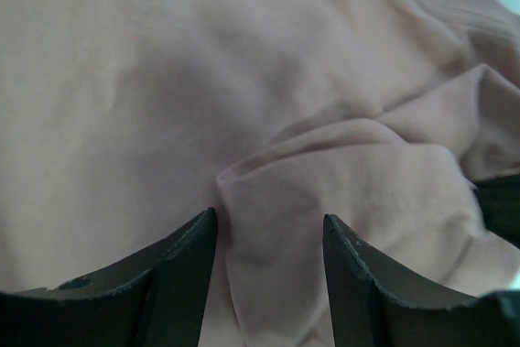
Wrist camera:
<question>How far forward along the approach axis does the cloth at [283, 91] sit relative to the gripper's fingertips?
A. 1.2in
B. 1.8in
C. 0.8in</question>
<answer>B.</answer>
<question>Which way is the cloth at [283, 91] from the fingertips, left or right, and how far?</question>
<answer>Right by 0.2in</answer>
